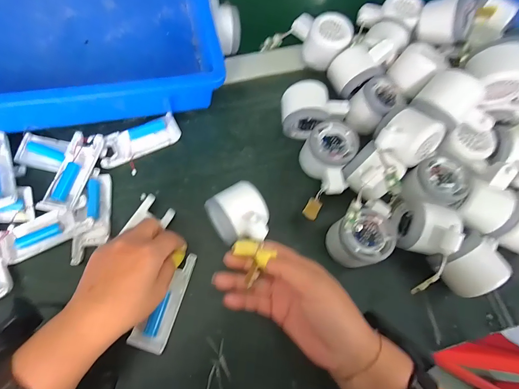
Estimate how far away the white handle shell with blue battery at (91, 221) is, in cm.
34.7
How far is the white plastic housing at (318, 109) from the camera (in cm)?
38.9
